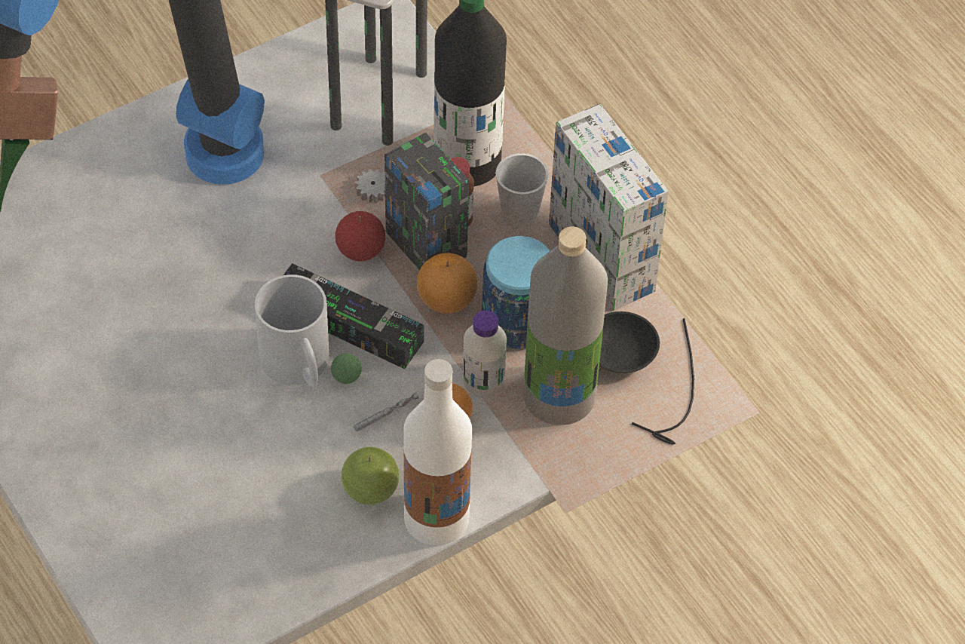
- How far does the camera sit from the mug at (292,329)? Measure in feet. Tell me briefly.
- 10 feet.
- What depth would a depth sensor at the camera report for the ball at (346,368)? Measure in feet. Answer in a sentence.
- It's roughly 10 feet from the lens.
- distance from the ball at (346,368) to the bottle at (437,461)? Measure in feet. Tell me briefly.
- approx 1 foot
- Range to the bottle at (437,461)? Measure in feet. Tell me briefly.
- Estimated at 9 feet.
- Are the camera and pixel (647,361) separated by more than 20 feet?
- No
- How much distance lies between pixel (476,128) and the mug at (292,329), point to point? Measure in feet. Tell me briefly.
- Estimated: 1 foot.
- Determine whether pixel (638,194) is positioned at a distance of less than 7 feet from the camera.
- No
- Under 21 feet from the camera, pixel (225,133)?
- Yes
